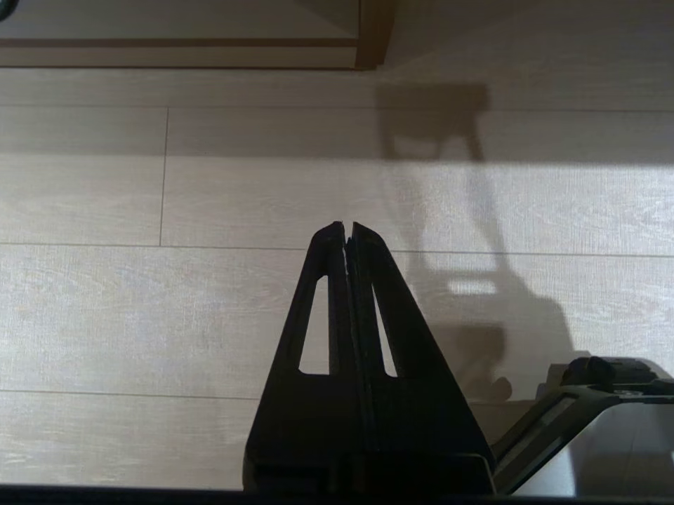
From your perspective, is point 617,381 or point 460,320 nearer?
point 617,381

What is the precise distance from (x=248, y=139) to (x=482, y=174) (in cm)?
32.0

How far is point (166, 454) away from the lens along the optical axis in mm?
574

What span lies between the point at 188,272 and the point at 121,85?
0.921 ft

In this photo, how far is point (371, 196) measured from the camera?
61.9 cm

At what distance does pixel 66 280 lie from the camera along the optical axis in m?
0.594

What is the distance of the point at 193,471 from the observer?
573 millimetres

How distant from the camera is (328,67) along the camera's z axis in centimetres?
62.5

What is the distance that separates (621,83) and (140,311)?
71.7cm

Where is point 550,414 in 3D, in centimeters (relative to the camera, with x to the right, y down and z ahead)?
(18.4, 13.9, 40.3)

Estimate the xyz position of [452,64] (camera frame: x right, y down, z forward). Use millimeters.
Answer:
(157, -258, 638)

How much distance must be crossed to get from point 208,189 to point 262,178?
0.076 metres

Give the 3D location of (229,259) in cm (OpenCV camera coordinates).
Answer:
(-14.4, 0.9, 60.4)

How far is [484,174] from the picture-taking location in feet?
2.056

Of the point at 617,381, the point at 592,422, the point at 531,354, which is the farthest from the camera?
the point at 531,354

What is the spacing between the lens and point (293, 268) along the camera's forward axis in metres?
0.604

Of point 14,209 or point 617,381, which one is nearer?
point 617,381

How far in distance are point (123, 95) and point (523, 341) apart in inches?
25.03

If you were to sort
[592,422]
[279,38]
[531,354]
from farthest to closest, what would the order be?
1. [531,354]
2. [279,38]
3. [592,422]

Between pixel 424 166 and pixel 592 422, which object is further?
pixel 424 166

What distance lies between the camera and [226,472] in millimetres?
574

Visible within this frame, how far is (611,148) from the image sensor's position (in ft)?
2.082

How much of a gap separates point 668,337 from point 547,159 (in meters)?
0.277
